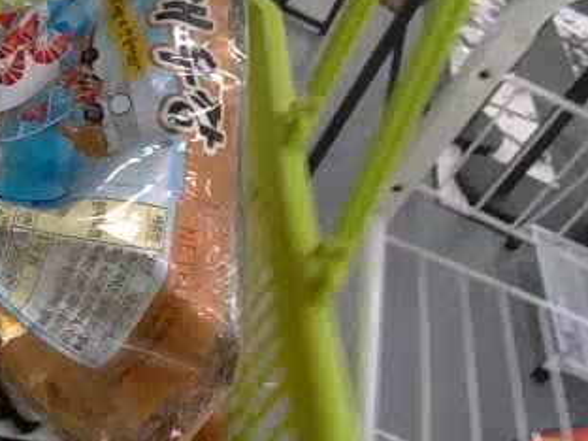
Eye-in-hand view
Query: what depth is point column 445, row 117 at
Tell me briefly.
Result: Point column 445, row 117 is at a depth of 0.362m.
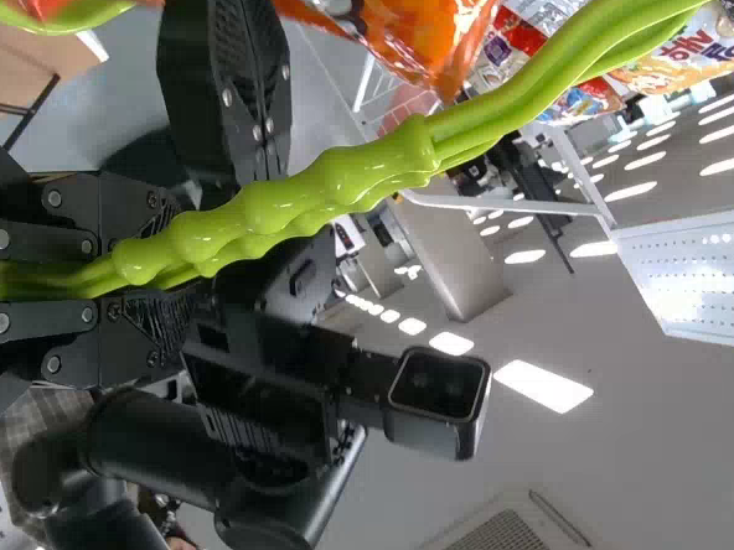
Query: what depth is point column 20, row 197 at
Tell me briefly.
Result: Point column 20, row 197 is at a depth of 0.120m.
